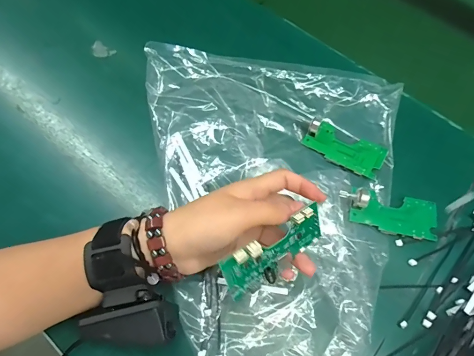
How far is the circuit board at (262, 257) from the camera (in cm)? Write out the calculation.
Edge pixels: (227, 284), (319, 224)
Physical size ≈ 8.0 cm
Apparent size = √((319 - 227)² + (284 - 224)²) = 110 px
Focal length ≈ 330 px
Depth = focal length × physical size / apparent size = 330 × 8.0 / 110 = 24.0 cm
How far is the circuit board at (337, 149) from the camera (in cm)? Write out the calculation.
Edge pixels: (306, 133), (382, 166)
Physical size ≈ 8.8 cm
Apparent size = √((382 - 306)² + (166 - 133)²) = 83 px
Depth = focal length × physical size / apparent size = 330 × 8.8 / 83 = 35.0 cm
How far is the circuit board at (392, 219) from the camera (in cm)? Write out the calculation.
Edge pixels: (350, 206), (436, 223)
Physical size ≈ 8.6 cm
Apparent size = √((436 - 350)² + (223 - 206)²) = 88 px
Depth = focal length × physical size / apparent size = 330 × 8.6 / 88 = 32.2 cm
